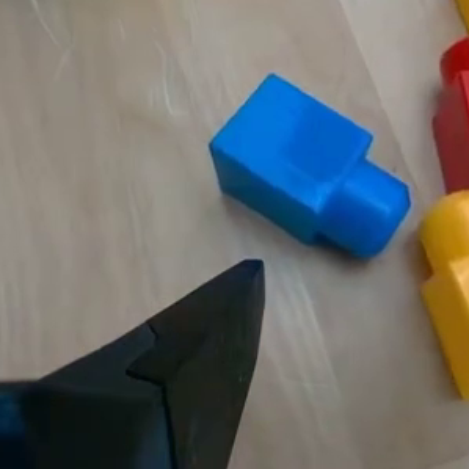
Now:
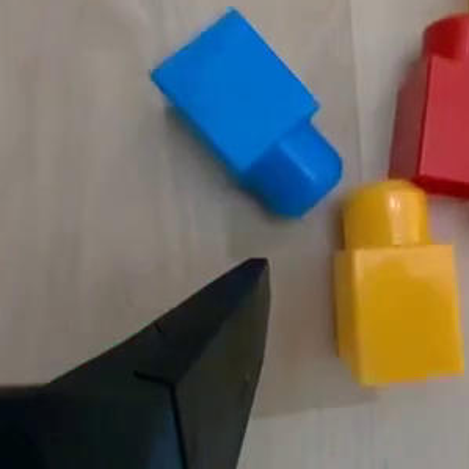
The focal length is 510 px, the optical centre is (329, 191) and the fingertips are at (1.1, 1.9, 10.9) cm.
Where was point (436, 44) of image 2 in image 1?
[458, 64]
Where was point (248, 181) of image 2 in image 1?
[321, 231]
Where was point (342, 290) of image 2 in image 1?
[446, 312]
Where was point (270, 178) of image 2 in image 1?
[343, 220]
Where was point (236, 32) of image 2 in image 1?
[278, 90]
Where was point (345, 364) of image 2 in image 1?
out of view
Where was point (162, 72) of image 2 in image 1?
[219, 139]
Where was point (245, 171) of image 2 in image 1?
[319, 217]
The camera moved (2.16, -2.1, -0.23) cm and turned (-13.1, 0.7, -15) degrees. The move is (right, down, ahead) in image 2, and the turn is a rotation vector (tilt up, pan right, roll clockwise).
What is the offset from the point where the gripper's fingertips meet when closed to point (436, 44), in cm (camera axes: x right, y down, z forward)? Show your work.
In image 1: (458, 64)
Lens distortion: small
With the camera's turn undone = (458, 64) rotated by (13.1, -0.7, 15) degrees = (508, -26)
Parallax in x = 508 - 436 = 72 px
Pixels from centre = 508 - 329 = 179 px
Depth = (focal length × move right - pixels from centre × move ahead) / parallax = (510 × 2.16 - 179 × (-0.23)) / 72 = (1101.6 - (-41.17)) / 72 = 1142.77 / 72 = 15.9 cm
Right of the camera = (x - centre x) × depth / focal length = (436 - 329) × 15.9 / 510 = 3.3 cm
Down from the camera = (y - centre y) × depth / focal length = (44 - 191) × 15.9 / 510 = -4.6 cm
Offset = (right, down, depth) - fingertips = (3.3, -4.6, 15.9) - (1.1, 1.9, 10.9) = (2.2, -6.5, 5.0) cm
Is that point where the fingertips would close? no
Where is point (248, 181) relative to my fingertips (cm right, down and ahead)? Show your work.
In image 1: (321, 231)
Lens distortion: small
With the camera's turn undone = (321, 231) rotated by (13.1, -0.7, 15) degrees = (320, 111)
Parallax in x = 320 - 248 = 72 px
Pixels from centre = 320 - 329 = -9 px
Depth = (focal length × move right - pixels from centre × move ahead) / parallax = (510 × 2.16 - (-9) × (-0.23)) / 72 = (1101.6 - 2.07) / 72 = 1099.53 / 72 = 15.3 cm
Right of the camera = (x - centre x) × depth / focal length = (248 - 329) × 15.3 / 510 = -2.4 cm
Down from the camera = (y - centre y) × depth / focal length = (181 - 191) × 15.3 / 510 = -0.3 cm
Offset = (right, down, depth) - fingertips = (-2.4, -0.3, 15.3) - (1.1, 1.9, 10.9) = (-3.5, -2.2, 4.4) cm
Is that point where the fingertips would close? no
